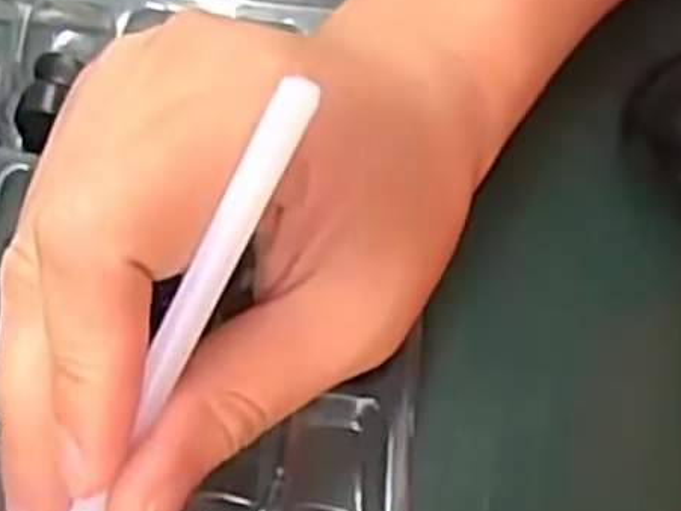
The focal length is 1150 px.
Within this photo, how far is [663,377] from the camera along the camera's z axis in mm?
320

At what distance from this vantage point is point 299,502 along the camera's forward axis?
0.27 m

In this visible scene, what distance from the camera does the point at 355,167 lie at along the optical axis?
21.0 centimetres

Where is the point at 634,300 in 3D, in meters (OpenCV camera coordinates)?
(0.082, 0.013, 0.330)

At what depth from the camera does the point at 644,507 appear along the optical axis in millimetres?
307

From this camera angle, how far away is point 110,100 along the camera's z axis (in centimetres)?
19.6

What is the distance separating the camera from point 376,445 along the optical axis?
26.8cm

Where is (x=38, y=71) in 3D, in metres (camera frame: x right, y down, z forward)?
(-0.075, -0.045, 0.282)

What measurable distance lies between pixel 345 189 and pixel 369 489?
0.291ft

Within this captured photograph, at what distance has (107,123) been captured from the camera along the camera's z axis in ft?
0.63

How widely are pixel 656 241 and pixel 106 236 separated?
197 mm

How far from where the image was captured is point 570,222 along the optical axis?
34.2cm

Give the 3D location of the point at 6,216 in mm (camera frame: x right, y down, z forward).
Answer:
(-80, -9, 271)

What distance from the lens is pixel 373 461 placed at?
268 mm
